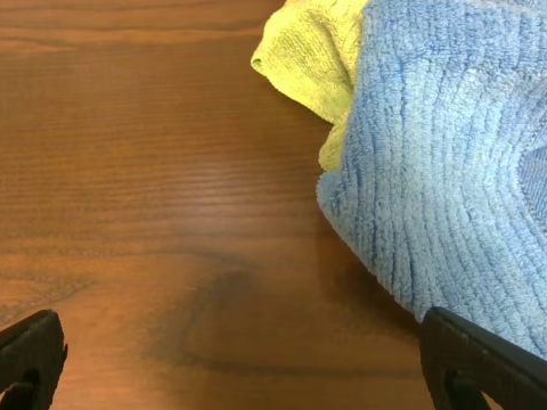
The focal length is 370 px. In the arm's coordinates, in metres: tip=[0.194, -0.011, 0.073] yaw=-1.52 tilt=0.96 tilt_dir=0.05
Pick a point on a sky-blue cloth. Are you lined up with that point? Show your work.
Sky-blue cloth: at (460, 198)
Going straight down, the gripper lands at: (235, 375)
Offset right in the picture ~ 0.111 m
Offset up in the picture ~ 0.076 m
Picture right, in the arm's axes = (cos(yaw), sin(yaw)) = (cos(-1.52), sin(-1.52)) = (0.051, -0.999)
Picture up, in the arm's axes = (-sin(yaw), cos(yaw)) = (0.999, 0.051)
Move = offset right * picture right + offset up * picture up = 0.111 * (0.051, -0.999) + 0.076 * (0.999, 0.051) = (0.082, -0.107) m
New position = tip + move = (0.194, -0.011) + (0.082, -0.107) = (0.276, -0.118) m
Length of the move = sqrt(0.082**2 + (-0.107)**2) = 0.135 m
Lined up (within 0.02 m)? 0.135 >= 0.02, so no
